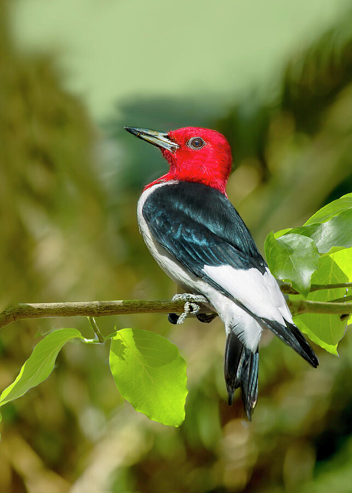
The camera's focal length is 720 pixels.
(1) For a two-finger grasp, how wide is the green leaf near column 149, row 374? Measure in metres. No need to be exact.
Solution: 0.04 meters
